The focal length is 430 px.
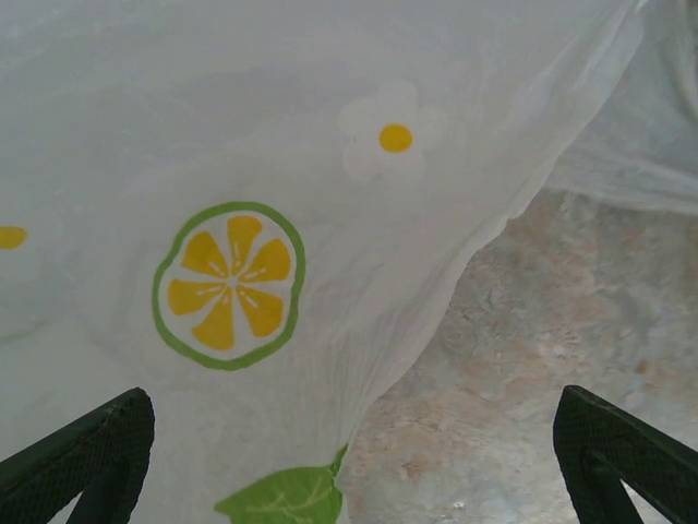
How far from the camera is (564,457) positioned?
0.295 ft

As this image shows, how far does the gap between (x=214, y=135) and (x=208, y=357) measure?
0.09 metres

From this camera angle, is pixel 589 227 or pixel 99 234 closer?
pixel 589 227

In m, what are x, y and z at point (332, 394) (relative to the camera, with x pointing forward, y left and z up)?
(0.164, 0.006, -0.050)

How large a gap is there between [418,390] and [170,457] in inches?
3.85

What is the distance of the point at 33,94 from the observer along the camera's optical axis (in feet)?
0.64

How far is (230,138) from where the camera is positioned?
183 millimetres

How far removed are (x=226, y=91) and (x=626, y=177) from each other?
16.7 centimetres

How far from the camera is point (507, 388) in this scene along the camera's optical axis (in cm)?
16.1

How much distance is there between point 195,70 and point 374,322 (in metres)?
0.14

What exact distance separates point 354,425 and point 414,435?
2.3 centimetres

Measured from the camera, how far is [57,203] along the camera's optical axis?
18.9 cm

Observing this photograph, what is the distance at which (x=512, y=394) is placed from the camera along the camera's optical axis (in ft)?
0.53

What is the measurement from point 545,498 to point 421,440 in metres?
0.05

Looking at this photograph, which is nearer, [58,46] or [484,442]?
[484,442]

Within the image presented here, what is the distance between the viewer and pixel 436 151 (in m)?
0.17

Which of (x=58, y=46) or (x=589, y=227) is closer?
(x=589, y=227)

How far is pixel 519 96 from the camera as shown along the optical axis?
170 millimetres

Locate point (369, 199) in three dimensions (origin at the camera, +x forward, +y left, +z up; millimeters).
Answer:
(171, -9, 26)

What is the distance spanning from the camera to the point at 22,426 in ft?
0.57

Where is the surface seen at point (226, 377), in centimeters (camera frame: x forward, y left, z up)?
(16.2, 4.6, -4.3)
